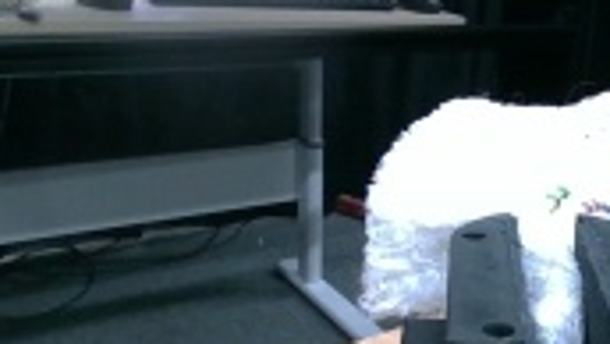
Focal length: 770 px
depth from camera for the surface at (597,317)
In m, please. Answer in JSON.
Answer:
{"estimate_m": 0.08}
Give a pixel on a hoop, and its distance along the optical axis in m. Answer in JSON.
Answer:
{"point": null, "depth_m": null}
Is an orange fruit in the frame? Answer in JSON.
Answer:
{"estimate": false}
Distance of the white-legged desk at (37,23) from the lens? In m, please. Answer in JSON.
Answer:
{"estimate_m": 1.16}
